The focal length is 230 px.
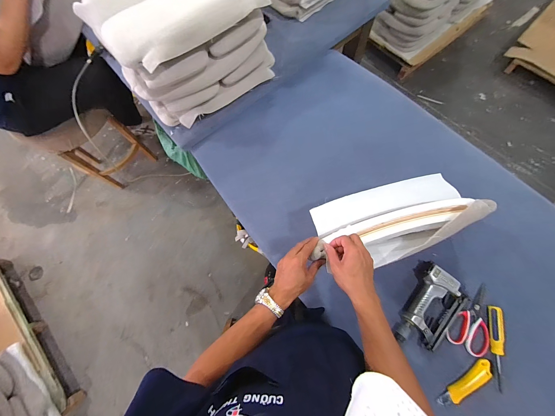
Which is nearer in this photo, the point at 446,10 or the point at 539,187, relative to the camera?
the point at 539,187

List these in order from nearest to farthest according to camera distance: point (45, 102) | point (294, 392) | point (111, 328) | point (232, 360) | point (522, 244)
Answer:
point (294, 392) < point (232, 360) < point (522, 244) < point (45, 102) < point (111, 328)

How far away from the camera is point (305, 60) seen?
3.000ft

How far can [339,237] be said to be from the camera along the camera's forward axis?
0.49 m

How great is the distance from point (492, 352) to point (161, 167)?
1890 mm

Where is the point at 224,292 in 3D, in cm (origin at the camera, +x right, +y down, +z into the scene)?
(-31.6, 50.1, 138.5)

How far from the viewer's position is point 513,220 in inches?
27.71

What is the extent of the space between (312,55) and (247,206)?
664mm

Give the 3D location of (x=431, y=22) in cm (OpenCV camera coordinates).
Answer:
(105.9, -127.6, 160.8)

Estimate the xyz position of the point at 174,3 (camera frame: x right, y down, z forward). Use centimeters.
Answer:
(-25.5, -50.9, 58.1)

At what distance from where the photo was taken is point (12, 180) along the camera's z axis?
168.3 centimetres

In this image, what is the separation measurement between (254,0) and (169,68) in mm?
283

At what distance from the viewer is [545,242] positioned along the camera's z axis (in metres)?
0.68

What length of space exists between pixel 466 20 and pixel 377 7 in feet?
5.29

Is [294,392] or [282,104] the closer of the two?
[294,392]

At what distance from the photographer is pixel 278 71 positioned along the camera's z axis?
891 millimetres

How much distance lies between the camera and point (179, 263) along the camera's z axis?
1.48m

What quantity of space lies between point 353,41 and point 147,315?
188.2 centimetres

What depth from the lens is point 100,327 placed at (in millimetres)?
1383

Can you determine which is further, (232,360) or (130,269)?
(130,269)

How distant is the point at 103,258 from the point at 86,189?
0.52 m

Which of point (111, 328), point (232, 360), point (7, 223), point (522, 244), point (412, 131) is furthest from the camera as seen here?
point (7, 223)

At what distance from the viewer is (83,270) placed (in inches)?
58.86
